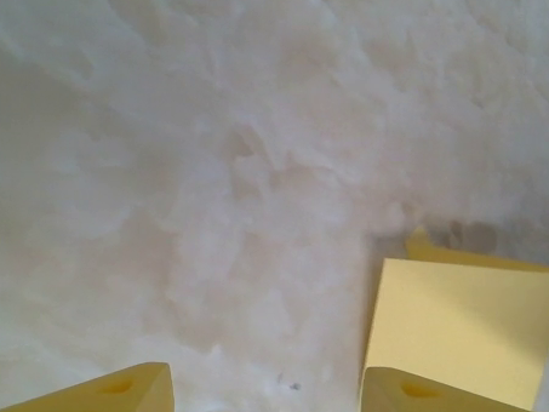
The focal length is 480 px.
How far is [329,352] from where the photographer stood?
8.74 inches

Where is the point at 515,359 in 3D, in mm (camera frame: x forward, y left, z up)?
(236, -119, -76)

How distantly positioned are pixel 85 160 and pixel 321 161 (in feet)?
0.33

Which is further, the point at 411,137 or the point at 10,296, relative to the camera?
the point at 411,137

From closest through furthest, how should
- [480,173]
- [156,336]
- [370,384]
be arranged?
[370,384] → [156,336] → [480,173]

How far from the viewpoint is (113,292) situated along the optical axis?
17.5cm

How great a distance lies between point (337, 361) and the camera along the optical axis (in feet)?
0.74

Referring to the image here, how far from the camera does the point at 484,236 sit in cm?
26.9

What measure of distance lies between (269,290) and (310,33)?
11.4cm

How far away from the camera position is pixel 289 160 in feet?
0.68

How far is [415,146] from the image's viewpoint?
0.794ft

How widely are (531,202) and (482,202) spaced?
4.3cm

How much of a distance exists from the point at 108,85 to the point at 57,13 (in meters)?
0.03

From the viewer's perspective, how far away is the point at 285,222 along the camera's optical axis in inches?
8.20

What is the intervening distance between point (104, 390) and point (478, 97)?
24.9cm

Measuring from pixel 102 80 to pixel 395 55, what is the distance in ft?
0.46

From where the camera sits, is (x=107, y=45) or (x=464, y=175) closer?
(x=107, y=45)

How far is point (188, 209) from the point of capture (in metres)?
0.19

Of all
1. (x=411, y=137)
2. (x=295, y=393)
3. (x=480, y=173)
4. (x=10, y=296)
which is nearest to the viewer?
(x=10, y=296)

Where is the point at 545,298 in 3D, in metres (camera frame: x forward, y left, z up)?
(0.229, -0.130, -0.044)

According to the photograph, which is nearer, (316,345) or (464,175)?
(316,345)

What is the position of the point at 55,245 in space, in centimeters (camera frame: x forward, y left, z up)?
(16.5, 7.7, -1.4)

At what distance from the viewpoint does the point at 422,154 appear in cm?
24.5
